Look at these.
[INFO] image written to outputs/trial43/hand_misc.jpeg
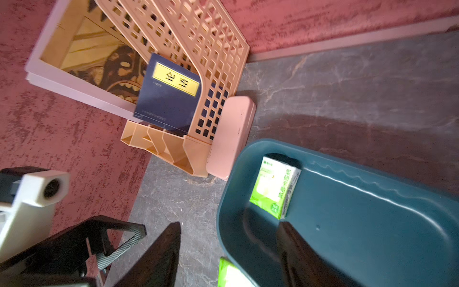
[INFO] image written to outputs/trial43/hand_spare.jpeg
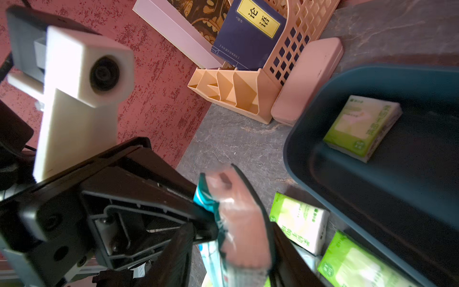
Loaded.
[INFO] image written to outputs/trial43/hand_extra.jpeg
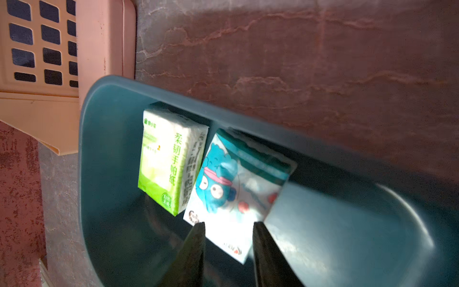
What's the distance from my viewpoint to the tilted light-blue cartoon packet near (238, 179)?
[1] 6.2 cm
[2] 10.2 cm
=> 2
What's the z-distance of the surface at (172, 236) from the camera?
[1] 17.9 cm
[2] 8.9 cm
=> 1
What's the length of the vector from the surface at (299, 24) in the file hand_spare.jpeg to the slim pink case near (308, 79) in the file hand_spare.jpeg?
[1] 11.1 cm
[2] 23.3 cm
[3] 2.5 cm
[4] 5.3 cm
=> 1
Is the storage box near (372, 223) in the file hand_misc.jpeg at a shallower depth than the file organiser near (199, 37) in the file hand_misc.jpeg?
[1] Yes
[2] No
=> 1
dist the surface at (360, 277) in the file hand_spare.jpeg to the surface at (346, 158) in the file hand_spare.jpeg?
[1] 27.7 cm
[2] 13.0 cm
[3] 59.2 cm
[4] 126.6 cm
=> 2
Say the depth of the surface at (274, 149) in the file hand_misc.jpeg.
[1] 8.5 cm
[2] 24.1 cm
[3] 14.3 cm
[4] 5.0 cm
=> 2
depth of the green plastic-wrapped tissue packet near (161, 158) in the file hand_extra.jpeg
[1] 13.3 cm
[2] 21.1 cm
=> 1
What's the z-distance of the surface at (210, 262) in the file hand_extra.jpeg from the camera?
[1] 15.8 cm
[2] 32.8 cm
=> 1
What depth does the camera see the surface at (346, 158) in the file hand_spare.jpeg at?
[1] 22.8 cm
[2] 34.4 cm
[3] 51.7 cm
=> 1
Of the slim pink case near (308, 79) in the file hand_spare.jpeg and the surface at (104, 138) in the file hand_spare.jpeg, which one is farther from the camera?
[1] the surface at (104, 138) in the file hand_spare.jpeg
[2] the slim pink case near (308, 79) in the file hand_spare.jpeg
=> 2
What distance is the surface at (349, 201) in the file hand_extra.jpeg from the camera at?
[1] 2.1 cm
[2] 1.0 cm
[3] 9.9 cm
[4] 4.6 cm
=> 3
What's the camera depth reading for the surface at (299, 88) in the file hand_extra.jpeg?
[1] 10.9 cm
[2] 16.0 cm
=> 1
